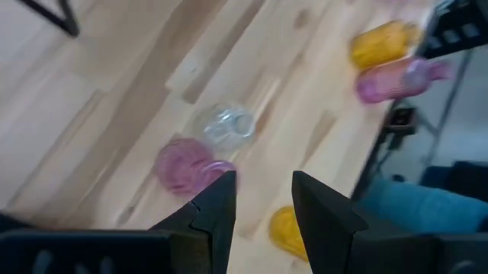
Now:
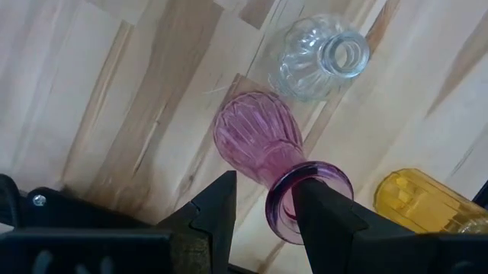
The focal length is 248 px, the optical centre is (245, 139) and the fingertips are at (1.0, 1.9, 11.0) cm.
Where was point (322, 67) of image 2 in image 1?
[230, 130]
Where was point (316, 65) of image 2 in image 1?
[227, 129]
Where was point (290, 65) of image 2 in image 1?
[212, 128]
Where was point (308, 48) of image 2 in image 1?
[222, 119]
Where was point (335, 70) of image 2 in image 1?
[237, 132]
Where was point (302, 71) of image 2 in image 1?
[219, 131]
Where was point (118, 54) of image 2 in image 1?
[88, 111]
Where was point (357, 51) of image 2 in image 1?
[249, 123]
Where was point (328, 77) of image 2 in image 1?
[234, 136]
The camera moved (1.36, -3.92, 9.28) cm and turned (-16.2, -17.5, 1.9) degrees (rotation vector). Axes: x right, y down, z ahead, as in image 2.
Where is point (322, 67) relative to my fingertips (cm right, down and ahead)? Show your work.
Same point in image 1: (230, 130)
Lens distortion: small
With the camera's turn undone = (230, 130) rotated by (16.2, 17.5, -1.9) degrees = (307, 54)
Disparity in x = 307 - 322 = -15 px
Pixels from centre = 307 - 245 = 62 px
Depth = (focal length * move right - pixels from centre * move ahead) / disparity = (248 * 1.36 - 62 * 9.28) / (-15) = (337.28 - 575.36) / (-15) = -238.08 / (-15) = 15.9 cm
Right of the camera = (x - centre x) * depth / focal length = (322 - 245) * 15.9 / 248 = 4.9 cm
Down from the camera = (y - centre y) * depth / focal length = (67 - 139) * 15.9 / 248 = -4.6 cm
Offset = (right, down, depth) - fingertips = (4.9, -4.6, 15.9) - (1.0, 1.9, 11.0) = (3.9, -6.5, 4.9) cm
Between the fingers? no
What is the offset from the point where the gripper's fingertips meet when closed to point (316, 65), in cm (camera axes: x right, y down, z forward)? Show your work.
Same point in image 1: (227, 129)
Lens distortion: small, but there's too little parallax to triangulate reliably
Estimated depth ≈ 16.1 cm
Right of the camera = (x - centre x) * depth / focal length = (316 - 245) * 16.1 / 248 = 4.6 cm
Down from the camera = (y - centre y) * depth / focal length = (65 - 139) * 16.1 / 248 = -4.8 cm
Offset = (right, down, depth) - fingertips = (4.6, -4.8, 16.1) - (1.0, 1.9, 11.0) = (3.6, -6.7, 5.1) cm
Between the fingers? no
